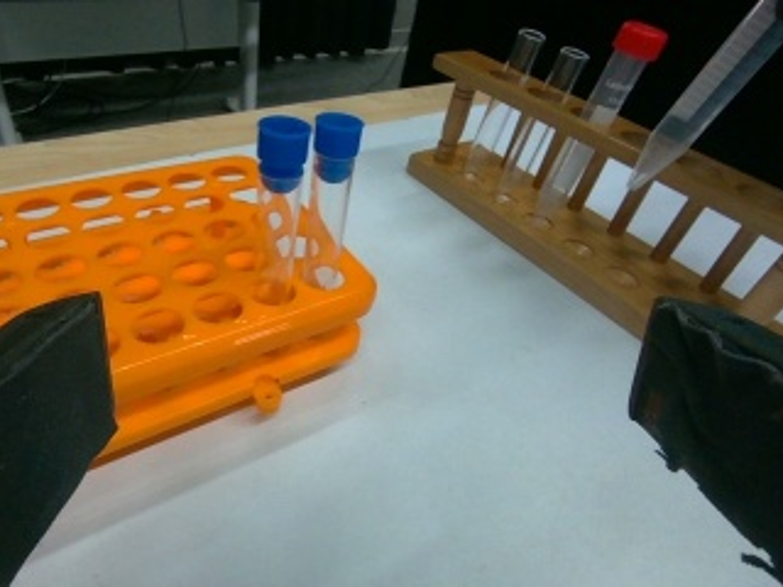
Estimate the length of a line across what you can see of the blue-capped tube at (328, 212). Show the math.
True size: about 6.6 cm
Edge pixels: (320, 287), (341, 112)
Apparent size = sqrt((341 - 320)^2 + (287 - 112)^2) = 176 px
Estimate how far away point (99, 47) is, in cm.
150.7
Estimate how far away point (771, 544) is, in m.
0.063
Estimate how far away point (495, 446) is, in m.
0.221
